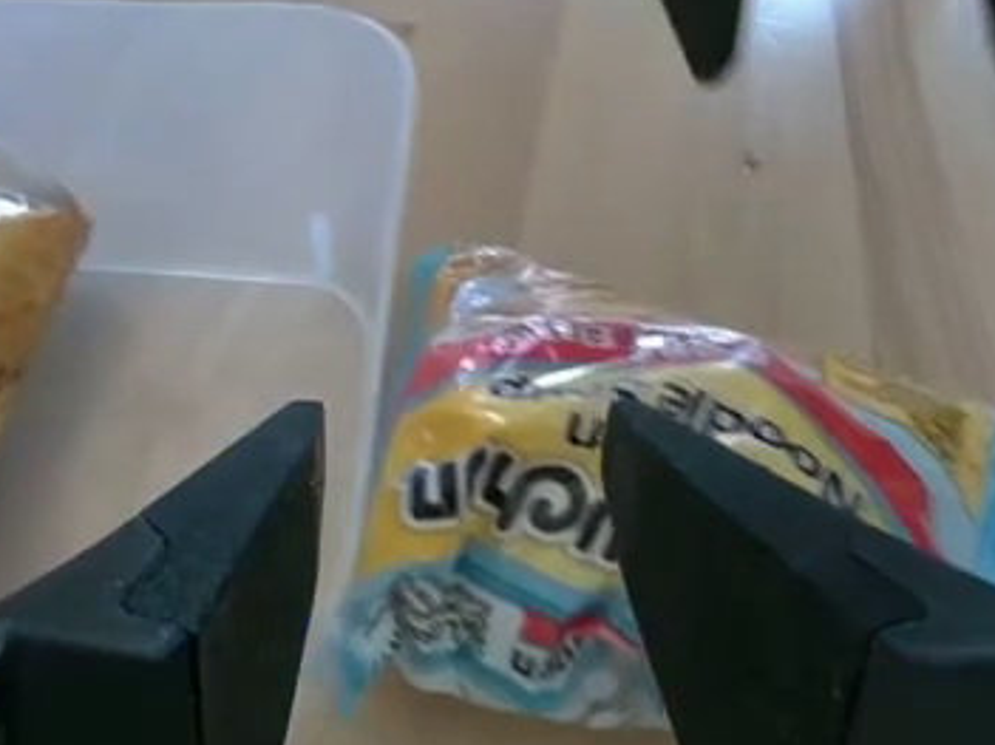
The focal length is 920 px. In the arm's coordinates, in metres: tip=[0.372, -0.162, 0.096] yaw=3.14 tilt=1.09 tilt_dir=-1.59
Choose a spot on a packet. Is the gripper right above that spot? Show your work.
Packet: at (545, 429)
Where the gripper would land: (425, 643)
Offset right in the image ≈ 0.020 m
Offset up in the image ≈ 0.027 m
Image right, in the arm's axes = (cos(yaw), sin(yaw)) = (cos(3.14), sin(3.14)) = (-1.000, 0.002)
Image up, in the arm's axes = (-sin(yaw), cos(yaw)) = (-0.002, -1.000)
Move = offset right × image right + offset up × image up = 0.020 × (-1.000, 0.002) + 0.027 × (-0.002, -1.000) = (-0.020, -0.027) m
New position = tip + move = (0.372, -0.162) + (-0.020, -0.027) = (0.352, -0.189) m
Length of the move = √((-0.020)² + (-0.027)²) = 0.034 m
Lined up (within 0.02 m)? 0.034 ≥ 0.02, so no
